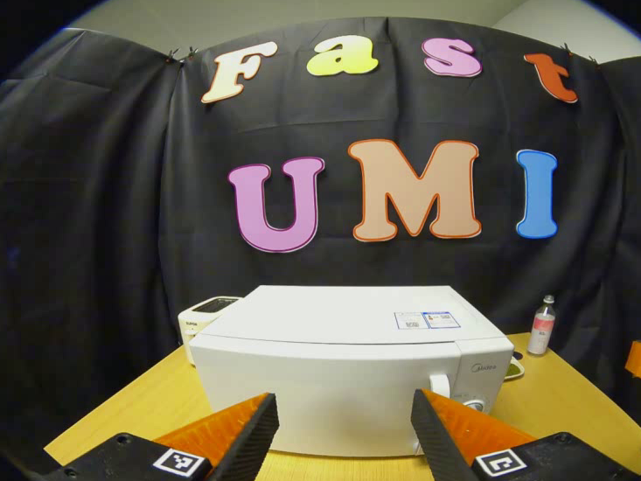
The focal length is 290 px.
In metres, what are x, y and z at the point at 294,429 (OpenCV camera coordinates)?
(-0.040, 0.275, 0.284)

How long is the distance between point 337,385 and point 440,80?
0.89 metres

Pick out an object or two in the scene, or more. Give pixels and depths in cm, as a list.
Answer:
- door handle (439, 384): 24.0 cm
- microwave oven (343, 373): 26.3 cm

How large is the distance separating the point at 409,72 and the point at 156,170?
90.2cm

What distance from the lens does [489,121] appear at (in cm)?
62.1

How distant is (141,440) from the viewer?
6.0 cm

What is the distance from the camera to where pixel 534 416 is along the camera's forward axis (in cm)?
31.2

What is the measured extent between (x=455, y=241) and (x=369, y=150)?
13.75 inches

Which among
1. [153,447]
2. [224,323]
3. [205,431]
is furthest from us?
[224,323]

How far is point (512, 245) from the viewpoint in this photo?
2.062ft

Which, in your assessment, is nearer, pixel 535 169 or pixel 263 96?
pixel 535 169

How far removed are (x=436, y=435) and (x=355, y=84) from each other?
0.89 m

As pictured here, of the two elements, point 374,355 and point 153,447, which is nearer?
point 153,447

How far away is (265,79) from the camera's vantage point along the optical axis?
0.79 m

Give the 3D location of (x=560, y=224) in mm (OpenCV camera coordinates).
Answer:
(691, -84, 591)

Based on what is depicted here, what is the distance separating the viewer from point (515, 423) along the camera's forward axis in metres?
0.31

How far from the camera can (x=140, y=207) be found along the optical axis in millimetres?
799

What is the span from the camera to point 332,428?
27.5cm
